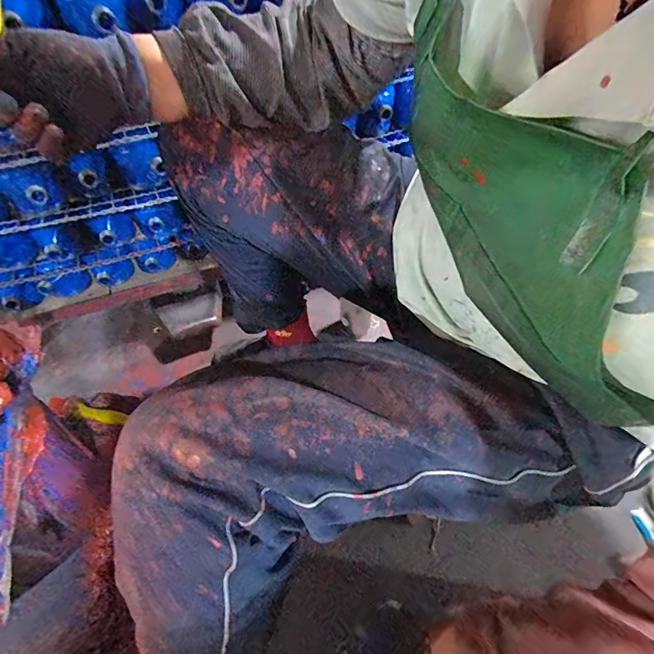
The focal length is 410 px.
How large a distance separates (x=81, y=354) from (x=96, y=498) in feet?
1.188

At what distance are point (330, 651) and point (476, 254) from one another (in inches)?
20.83

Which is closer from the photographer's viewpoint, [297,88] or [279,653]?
[297,88]

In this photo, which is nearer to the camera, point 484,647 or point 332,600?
point 484,647

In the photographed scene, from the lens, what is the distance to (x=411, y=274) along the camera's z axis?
37.3 centimetres

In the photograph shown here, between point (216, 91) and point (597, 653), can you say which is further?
point (216, 91)

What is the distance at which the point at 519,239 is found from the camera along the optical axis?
22.2 centimetres

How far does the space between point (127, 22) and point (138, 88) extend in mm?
255

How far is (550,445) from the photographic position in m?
0.309

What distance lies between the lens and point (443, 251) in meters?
0.330

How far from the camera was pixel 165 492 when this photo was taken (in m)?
0.235

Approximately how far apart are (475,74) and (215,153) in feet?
0.887

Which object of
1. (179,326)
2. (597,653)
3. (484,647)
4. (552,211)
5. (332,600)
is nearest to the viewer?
(552,211)

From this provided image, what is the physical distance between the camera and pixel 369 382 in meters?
0.301

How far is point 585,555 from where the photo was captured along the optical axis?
1.973ft

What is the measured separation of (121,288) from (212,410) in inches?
23.95

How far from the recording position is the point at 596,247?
179mm

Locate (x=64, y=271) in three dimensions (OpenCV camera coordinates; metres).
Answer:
(-0.457, -0.096, 0.687)

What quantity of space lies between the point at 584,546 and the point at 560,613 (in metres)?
0.421

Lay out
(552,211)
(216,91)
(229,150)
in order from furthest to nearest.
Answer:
(229,150) > (216,91) > (552,211)

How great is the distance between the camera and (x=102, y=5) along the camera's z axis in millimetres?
500

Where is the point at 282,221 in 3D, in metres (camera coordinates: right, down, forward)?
(-0.052, -0.117, 0.459)

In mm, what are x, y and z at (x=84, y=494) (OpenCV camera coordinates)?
(-330, 227, 521)
